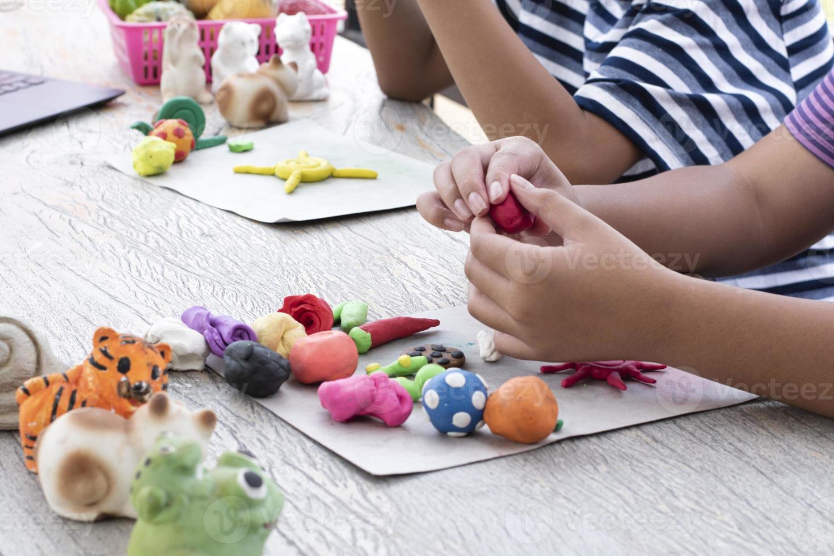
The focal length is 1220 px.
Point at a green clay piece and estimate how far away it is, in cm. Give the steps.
Location: (187, 116)
Edge pixels: (134, 122), (227, 138)
Span in pixels = √((227 − 134)² + (138 − 122)²) = 94 px
Actual span ≈ 6.5 cm
Distance from the camera = focal length × actual span ÷ span in pixels = 1220 × 6.5 ÷ 94 = 84.4 cm
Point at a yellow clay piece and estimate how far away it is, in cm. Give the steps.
Location: (304, 171)
Edge pixels: (234, 169), (378, 174)
Span in pixels = √((378 − 234)² + (174 − 169)²) = 144 px
Actual span ≈ 9.3 cm
Distance from the camera = focal length × actual span ÷ span in pixels = 1220 × 9.3 ÷ 144 = 78.8 cm
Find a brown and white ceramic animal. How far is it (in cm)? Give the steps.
Location: (108, 454)
Edge pixels: (42, 488), (210, 409)
Span in pixels = √((210 − 42)² + (488 − 409)²) = 186 px
Actual span ≈ 6.9 cm
Distance from the camera = focal length × actual span ÷ span in pixels = 1220 × 6.9 ÷ 186 = 45.3 cm
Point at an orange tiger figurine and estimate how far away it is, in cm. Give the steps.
Location: (93, 384)
Edge pixels: (20, 421), (170, 348)
Span in pixels = √((170 − 20)² + (421 − 348)²) = 167 px
Actual span ≈ 6.6 cm
Distance from the camera = focal length × actual span ÷ span in pixels = 1220 × 6.6 ÷ 167 = 48.2 cm
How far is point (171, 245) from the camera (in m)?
0.678
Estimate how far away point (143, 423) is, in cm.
45.3
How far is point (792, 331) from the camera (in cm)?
55.5
